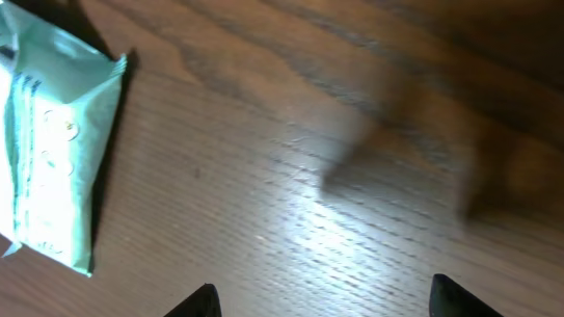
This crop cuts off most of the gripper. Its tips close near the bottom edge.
Lining my fingers up with the pale green packet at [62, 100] takes a sideways move of 0.096 metres left.
Relative to where the jaws point in the wrist view, the pale green packet is 0.048 metres up.
Depth-wise, along the approach, the pale green packet lies in front of the fingers by 0.055 metres.
